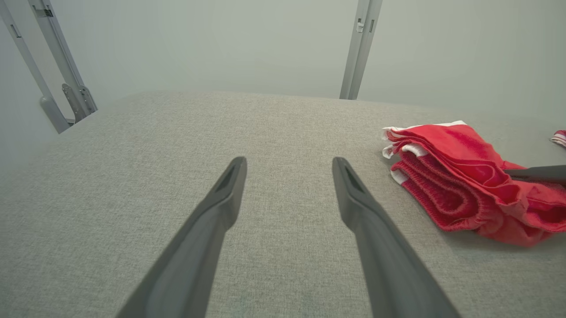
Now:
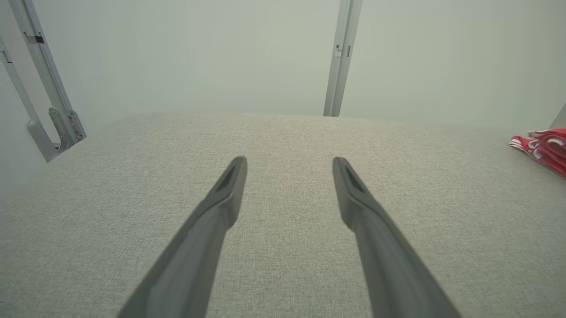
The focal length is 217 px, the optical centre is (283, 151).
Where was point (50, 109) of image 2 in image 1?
[63, 85]
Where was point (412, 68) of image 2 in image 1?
[444, 46]
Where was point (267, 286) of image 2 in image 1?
[258, 298]
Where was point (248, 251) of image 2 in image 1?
[240, 255]
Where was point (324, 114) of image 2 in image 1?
[341, 94]
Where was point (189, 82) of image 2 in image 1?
[199, 59]
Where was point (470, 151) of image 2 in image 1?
[507, 146]
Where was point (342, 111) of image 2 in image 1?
[360, 91]
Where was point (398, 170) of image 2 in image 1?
hidden
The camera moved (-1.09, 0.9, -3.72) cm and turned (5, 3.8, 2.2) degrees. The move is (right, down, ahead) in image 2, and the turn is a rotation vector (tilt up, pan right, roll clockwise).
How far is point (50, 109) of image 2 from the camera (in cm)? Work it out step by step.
Same point in image 1: (63, 85)
Lens distortion: too large to triangulate
Estimated depth ≈ 79.0 cm
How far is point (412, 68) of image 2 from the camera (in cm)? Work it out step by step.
Same point in image 1: (444, 46)
Lens distortion: small
Without the rotation = (444, 46) rotated by (-5, -3.8, -2.2) degrees = (414, 67)
Disparity in x = 414 - 412 = 2 px, too small to triangulate
Estimated depth ≈ 77.6 cm
